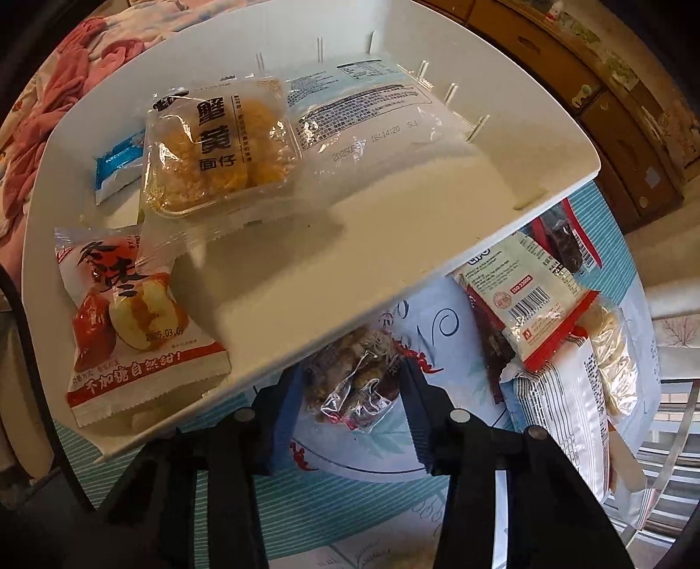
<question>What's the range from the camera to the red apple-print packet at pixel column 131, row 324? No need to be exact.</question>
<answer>9 cm</answer>
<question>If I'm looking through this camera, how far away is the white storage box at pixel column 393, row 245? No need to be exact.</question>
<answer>16 cm</answer>
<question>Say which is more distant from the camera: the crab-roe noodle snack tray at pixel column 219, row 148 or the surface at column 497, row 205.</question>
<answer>The surface at column 497, row 205</answer>
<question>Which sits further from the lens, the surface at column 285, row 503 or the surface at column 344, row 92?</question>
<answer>The surface at column 344, row 92</answer>
